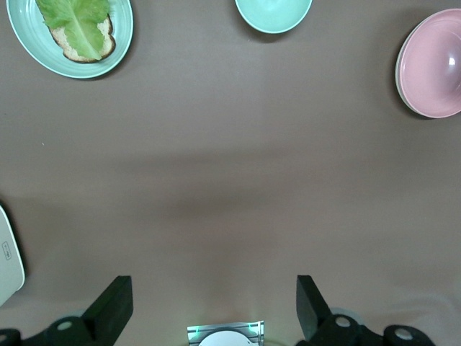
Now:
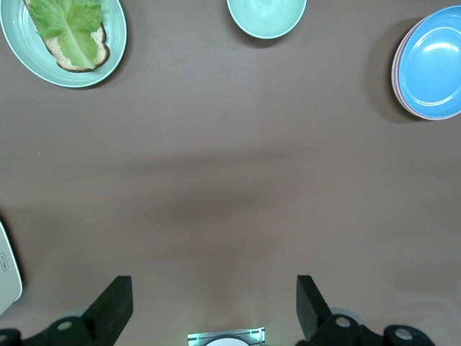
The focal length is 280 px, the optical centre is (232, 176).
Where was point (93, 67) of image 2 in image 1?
[99, 58]
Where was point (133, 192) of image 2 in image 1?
[136, 184]
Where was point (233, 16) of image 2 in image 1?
[240, 10]
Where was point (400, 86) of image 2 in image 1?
[403, 84]
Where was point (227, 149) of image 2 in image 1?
[231, 143]
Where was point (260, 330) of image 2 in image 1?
[259, 323]
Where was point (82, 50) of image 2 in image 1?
[89, 40]
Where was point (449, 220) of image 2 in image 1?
[448, 218]
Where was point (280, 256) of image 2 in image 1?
[281, 250]
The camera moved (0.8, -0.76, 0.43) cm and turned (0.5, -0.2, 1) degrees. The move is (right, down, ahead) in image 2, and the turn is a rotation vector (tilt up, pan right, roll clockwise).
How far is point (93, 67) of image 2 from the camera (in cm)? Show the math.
Match in image 1: (99, 58)
Lens distortion: small
With the camera's turn undone = (99, 58) rotated by (-0.5, 0.2, -1) degrees = (99, 63)
Shift in x = 99 - 93 = 6 px, too small to triangulate
Depth by eye ≈ 46.3 cm
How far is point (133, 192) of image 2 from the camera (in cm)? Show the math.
Match in image 1: (136, 184)
Lens distortion: small
With the camera's turn undone = (136, 184) rotated by (-0.5, 0.2, -1) degrees = (137, 188)
Shift in x = 137 - 133 = 4 px, too small to triangulate
Depth by eye ≈ 57.5 cm
